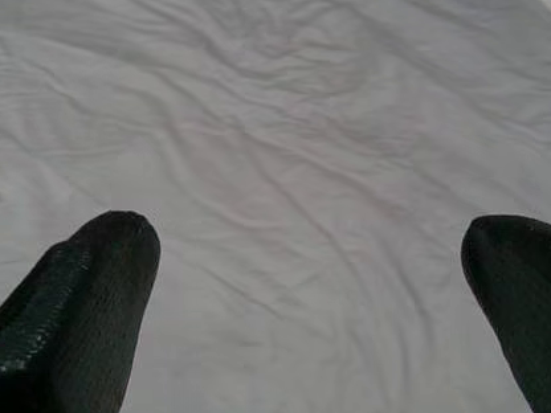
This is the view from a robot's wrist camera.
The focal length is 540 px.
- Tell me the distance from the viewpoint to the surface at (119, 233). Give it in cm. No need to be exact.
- 9 cm.
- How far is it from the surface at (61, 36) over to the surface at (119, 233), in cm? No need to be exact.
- 71 cm.
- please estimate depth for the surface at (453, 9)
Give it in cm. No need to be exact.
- 79 cm.
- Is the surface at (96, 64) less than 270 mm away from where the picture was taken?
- No.
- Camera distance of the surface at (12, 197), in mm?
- 486 mm.
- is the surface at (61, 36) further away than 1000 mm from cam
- No.
